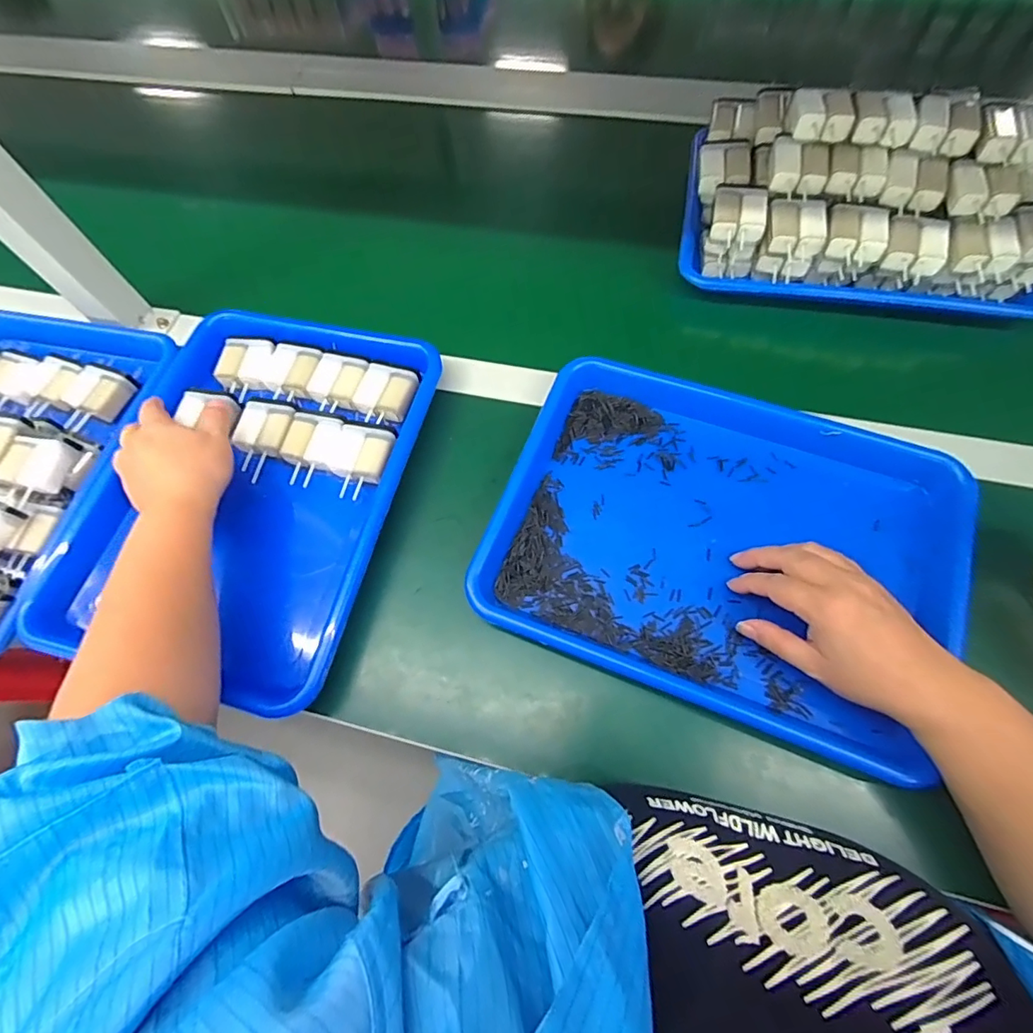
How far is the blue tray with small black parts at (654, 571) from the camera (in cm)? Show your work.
Opposite edges: (518, 461), (967, 639)
True span ≈ 37.2 cm
Span in the image = √((967 - 518)² + (639 - 461)²) = 483 px
Focal length ≈ 520 px
Distance = focal length · true span / span in the image = 520 · 37.2 / 483 = 40.0 cm
